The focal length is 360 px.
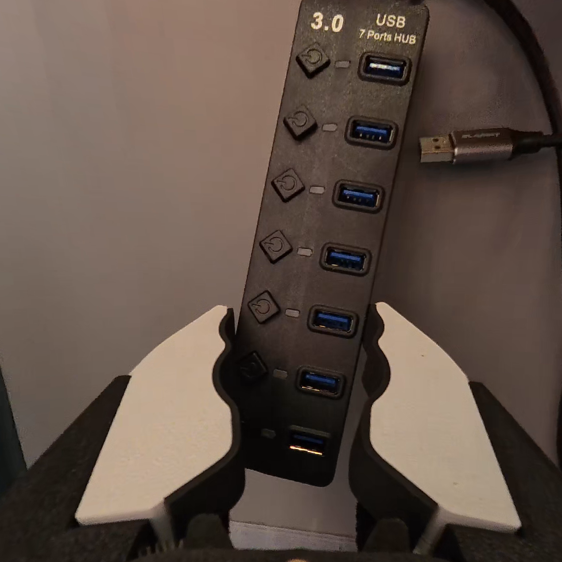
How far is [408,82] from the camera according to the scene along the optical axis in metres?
0.130

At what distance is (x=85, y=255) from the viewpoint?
20.4cm

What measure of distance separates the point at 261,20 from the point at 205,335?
0.135m

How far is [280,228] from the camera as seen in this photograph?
0.431 feet

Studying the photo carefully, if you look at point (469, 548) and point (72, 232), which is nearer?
point (469, 548)

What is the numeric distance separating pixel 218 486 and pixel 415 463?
0.129 ft

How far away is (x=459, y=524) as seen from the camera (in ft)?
0.174

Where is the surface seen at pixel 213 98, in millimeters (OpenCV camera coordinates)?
(-29, -77, 175)

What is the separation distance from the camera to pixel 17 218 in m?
0.207

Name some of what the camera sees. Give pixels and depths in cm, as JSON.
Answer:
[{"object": "grey table", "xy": [134, 184], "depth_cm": 19.1}, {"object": "hub", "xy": [337, 230], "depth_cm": 12.8}]

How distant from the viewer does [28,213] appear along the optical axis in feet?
0.674

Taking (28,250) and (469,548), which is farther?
(28,250)

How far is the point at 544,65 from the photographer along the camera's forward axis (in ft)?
0.469

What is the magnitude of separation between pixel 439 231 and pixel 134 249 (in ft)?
0.505

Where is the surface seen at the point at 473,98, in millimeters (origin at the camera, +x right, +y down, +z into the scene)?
(79, -71, 154)

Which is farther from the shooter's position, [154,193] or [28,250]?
[28,250]

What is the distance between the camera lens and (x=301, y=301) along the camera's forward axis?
0.127 metres

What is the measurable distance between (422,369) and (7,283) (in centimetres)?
23.3
